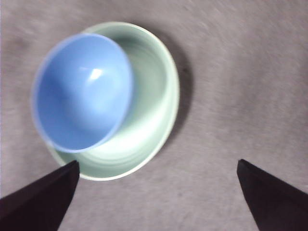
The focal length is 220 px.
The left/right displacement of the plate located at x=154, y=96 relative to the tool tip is 0.5 cm to the left.
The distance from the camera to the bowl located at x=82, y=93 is 31.0 cm.
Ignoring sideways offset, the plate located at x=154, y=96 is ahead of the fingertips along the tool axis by 16.7 cm.
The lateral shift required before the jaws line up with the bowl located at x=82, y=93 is 10.8 cm to the left.
